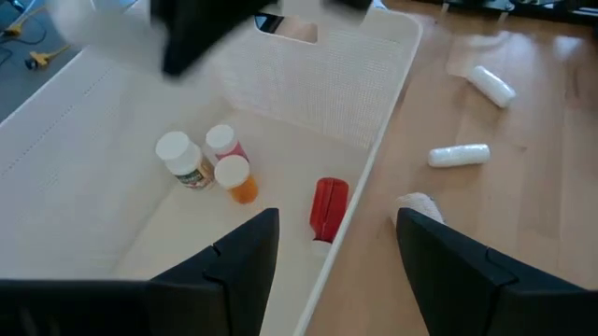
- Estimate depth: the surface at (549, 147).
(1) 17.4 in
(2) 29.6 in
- (1) 17.4 in
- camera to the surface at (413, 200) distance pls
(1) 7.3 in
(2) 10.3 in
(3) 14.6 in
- (3) 14.6 in
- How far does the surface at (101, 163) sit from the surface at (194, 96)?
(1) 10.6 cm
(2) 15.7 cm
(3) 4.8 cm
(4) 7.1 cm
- (2) 15.7 cm
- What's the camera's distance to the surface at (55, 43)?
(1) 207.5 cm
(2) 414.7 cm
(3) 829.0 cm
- (1) 207.5 cm
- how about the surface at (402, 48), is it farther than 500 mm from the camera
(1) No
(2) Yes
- (1) No
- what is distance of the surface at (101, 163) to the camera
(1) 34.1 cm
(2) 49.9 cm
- (1) 34.1 cm
